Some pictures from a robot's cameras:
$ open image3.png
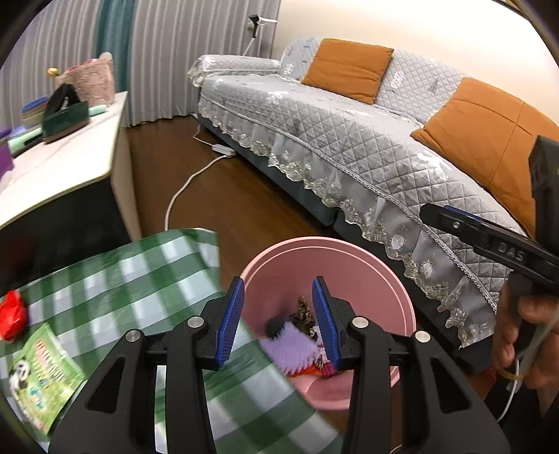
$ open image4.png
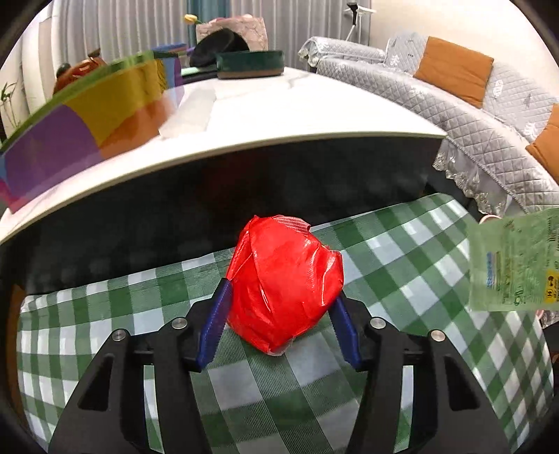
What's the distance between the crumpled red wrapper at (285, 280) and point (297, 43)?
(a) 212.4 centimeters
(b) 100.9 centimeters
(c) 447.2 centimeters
(a) 212.4 centimeters
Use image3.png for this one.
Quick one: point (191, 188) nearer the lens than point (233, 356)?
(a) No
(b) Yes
(a) No
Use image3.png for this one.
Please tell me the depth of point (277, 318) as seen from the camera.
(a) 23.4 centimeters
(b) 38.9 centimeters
(b) 38.9 centimeters
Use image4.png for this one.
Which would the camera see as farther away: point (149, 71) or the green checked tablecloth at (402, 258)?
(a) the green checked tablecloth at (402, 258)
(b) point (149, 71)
(a) the green checked tablecloth at (402, 258)
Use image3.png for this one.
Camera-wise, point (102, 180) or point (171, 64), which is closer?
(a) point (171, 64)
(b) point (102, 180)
(b) point (102, 180)
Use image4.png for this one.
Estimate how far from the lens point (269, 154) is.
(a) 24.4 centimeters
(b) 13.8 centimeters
(b) 13.8 centimeters
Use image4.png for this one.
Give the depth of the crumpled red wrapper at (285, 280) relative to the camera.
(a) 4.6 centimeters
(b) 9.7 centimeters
(b) 9.7 centimeters
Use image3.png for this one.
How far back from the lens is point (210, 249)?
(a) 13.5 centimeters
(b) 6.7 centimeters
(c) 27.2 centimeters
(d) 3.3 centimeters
(c) 27.2 centimeters
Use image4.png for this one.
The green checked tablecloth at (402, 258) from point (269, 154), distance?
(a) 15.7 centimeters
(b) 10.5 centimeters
(a) 15.7 centimeters
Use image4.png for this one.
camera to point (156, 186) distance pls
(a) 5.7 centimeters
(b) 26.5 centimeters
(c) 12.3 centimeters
(c) 12.3 centimeters
